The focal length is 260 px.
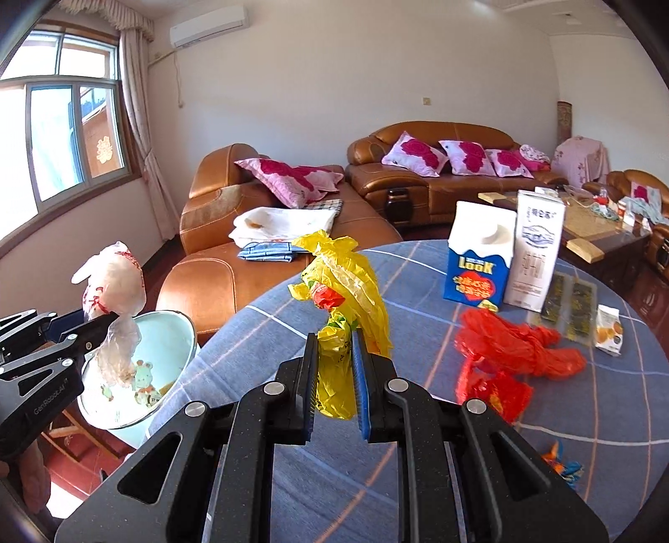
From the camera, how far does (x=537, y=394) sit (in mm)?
148

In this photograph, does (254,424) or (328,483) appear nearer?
(254,424)

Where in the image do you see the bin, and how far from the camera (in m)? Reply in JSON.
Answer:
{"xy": [167, 334], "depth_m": 0.353}

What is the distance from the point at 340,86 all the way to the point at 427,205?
4.890 feet

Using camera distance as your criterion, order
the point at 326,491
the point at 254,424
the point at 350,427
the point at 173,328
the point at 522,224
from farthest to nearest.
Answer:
the point at 173,328 → the point at 522,224 → the point at 350,427 → the point at 326,491 → the point at 254,424

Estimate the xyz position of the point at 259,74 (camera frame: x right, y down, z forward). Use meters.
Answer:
(-0.685, -1.923, 1.868)

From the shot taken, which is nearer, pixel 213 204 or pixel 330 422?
pixel 330 422

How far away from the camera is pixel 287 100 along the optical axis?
2048mm

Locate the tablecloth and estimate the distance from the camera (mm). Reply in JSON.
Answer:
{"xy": [418, 293], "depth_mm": 296}

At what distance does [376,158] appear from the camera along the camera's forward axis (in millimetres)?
2057

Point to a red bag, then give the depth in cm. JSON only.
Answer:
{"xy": [510, 347], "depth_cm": 16.0}

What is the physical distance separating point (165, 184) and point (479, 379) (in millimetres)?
2762

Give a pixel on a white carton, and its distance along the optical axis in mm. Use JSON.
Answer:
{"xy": [535, 251], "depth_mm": 207}

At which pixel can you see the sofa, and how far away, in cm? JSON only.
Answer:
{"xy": [439, 184], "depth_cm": 168.5}

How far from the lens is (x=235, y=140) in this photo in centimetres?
216.4

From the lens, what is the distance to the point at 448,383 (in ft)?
0.62

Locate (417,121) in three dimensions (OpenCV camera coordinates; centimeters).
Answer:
(84.8, -150.2, 212.5)

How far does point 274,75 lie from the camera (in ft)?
6.22

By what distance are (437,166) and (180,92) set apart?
8.464ft

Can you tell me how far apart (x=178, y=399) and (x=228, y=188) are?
119.7 centimetres

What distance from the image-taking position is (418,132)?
6.788ft

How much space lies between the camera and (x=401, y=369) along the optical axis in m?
0.21

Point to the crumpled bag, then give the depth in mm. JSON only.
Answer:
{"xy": [347, 293], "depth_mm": 136}
